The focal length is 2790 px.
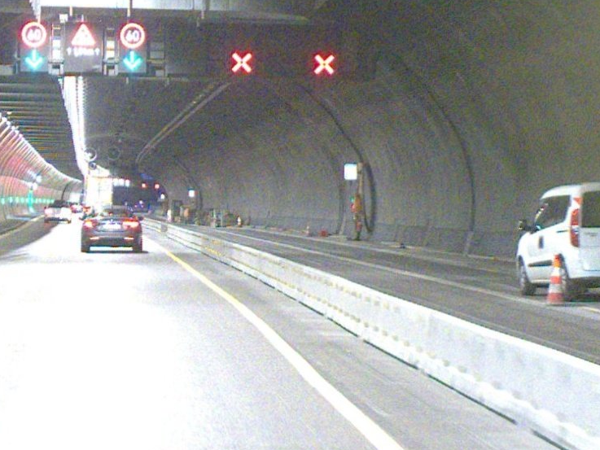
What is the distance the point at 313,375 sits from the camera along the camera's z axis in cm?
2447

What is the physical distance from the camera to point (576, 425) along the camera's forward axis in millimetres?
17535

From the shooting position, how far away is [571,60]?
60.1 m

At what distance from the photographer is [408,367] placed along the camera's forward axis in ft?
84.1

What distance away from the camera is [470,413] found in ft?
65.7

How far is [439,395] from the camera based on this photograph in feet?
72.6

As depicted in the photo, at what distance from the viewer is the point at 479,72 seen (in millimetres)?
74525

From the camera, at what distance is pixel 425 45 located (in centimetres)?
7835

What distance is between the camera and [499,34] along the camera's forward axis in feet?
217
